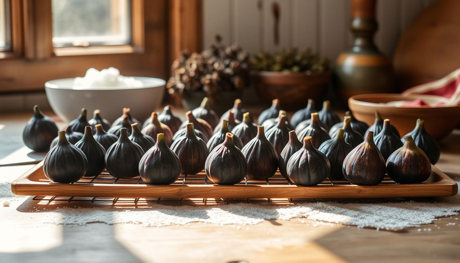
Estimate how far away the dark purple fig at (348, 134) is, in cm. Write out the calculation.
Edges: (339, 127), (361, 143)
True size ≈ 3.0 cm
Size in pixels = sqrt((361 - 339)^2 + (143 - 127)^2) = 27 px
Focal length ≈ 990 px
Distance = focal length * true size / size in pixels = 990 * 3.0 / 27 = 110.0 cm
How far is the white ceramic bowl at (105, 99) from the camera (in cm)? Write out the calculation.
Edges: (47, 99), (163, 97)
True size ≈ 16.3 cm
Size in pixels = sqrt((163 - 47)^2 + (99 - 97)^2) = 116 px
Distance = focal length * true size / size in pixels = 990 * 16.3 / 116 = 139.1 cm
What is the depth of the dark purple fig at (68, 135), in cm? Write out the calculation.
Edges: (50, 148), (71, 128)
True size ≈ 3.4 cm
Size in pixels = sqrt((71 - 50)^2 + (148 - 128)^2) = 29 px
Distance = focal length * true size / size in pixels = 990 * 3.4 / 29 = 116.1 cm
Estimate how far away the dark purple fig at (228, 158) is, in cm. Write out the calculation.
Edges: (227, 132), (227, 185)
True size ≈ 5.5 cm
Size in pixels = 185 - 132 = 53 px
Distance = focal length * true size / size in pixels = 990 * 5.5 / 53 = 102.7 cm
